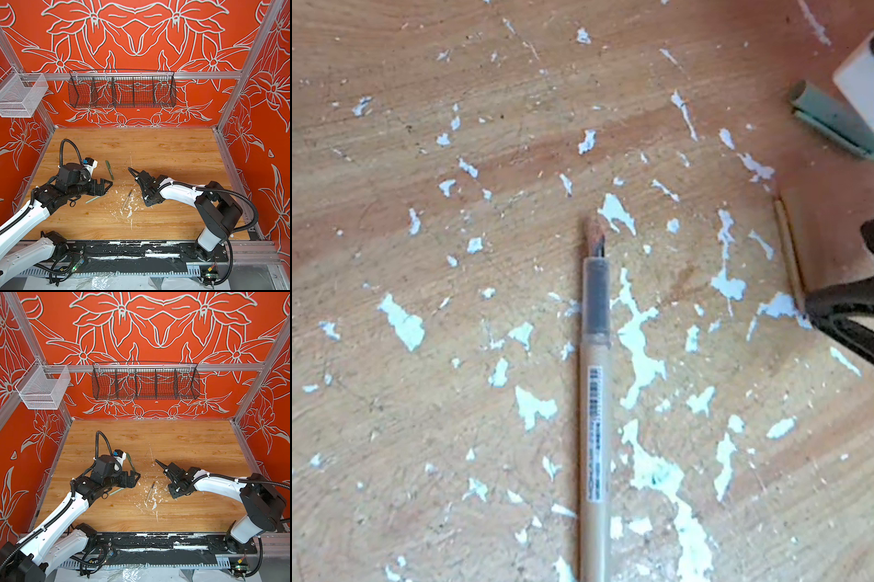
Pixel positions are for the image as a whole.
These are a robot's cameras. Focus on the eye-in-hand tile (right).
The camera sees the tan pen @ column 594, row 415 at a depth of 282 mm.
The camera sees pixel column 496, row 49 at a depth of 287 mm.
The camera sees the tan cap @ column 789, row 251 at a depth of 341 mm.
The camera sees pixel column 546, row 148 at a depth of 294 mm.
